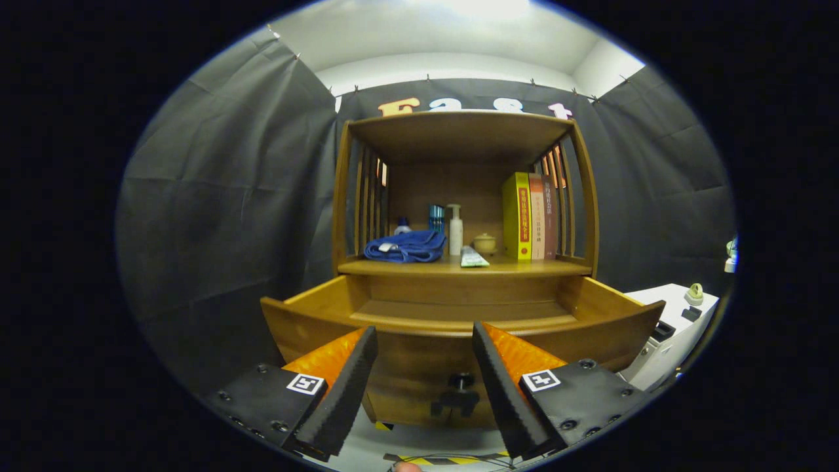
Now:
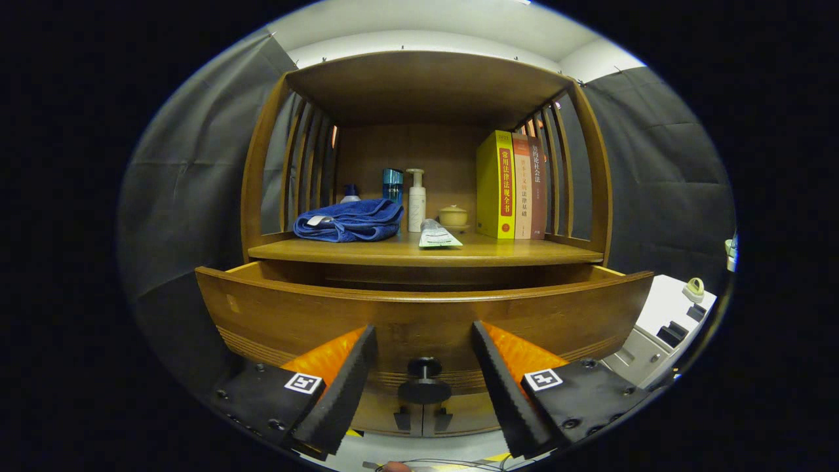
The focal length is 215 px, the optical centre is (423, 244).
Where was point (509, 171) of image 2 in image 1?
[526, 206]
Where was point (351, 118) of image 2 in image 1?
[400, 159]
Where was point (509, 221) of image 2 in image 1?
[527, 246]
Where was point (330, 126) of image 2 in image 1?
[381, 164]
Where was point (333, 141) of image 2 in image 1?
[385, 177]
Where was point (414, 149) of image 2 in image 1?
[452, 186]
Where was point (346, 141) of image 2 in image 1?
[396, 178]
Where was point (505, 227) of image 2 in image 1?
[523, 250]
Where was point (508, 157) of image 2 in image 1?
[525, 194]
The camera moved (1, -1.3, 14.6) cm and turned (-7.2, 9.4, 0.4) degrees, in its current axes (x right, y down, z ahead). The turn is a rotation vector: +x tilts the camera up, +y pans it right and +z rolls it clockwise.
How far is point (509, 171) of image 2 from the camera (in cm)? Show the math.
Same point in image 1: (526, 206)
Lens distortion: too large to triangulate
Depth: about 41.7 cm
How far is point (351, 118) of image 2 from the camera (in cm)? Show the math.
Same point in image 1: (400, 159)
Lens distortion: too large to triangulate
Depth: about 48.3 cm
